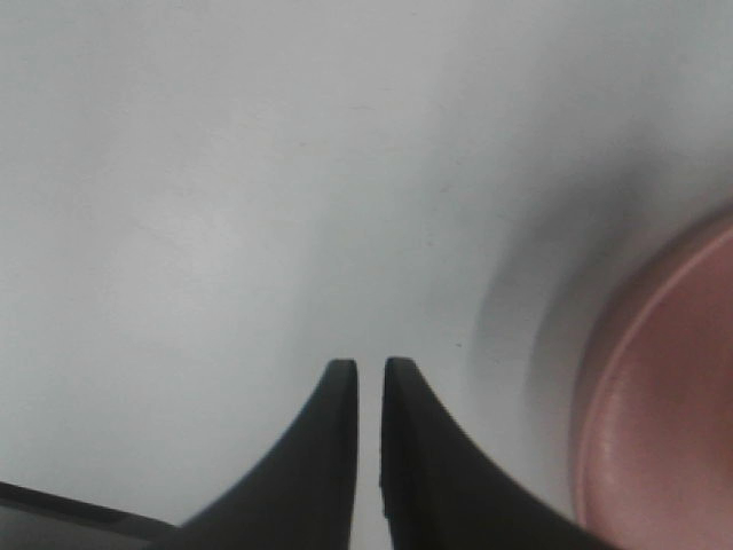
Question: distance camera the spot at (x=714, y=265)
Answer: I'd estimate 223 millimetres.

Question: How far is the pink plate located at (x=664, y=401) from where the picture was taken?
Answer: The depth is 233 millimetres.

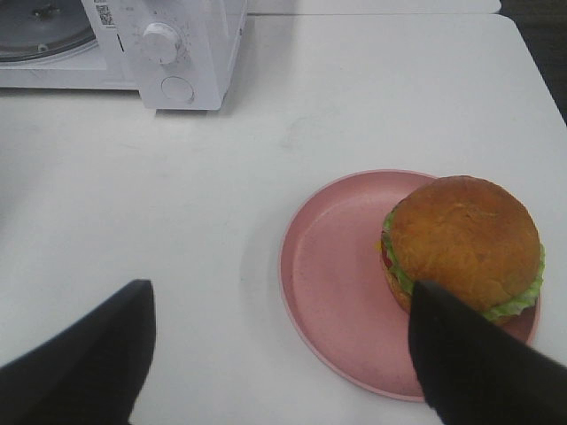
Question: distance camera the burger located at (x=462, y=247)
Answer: I'd estimate 295 millimetres.

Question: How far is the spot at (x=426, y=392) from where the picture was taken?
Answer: The depth is 110 millimetres.

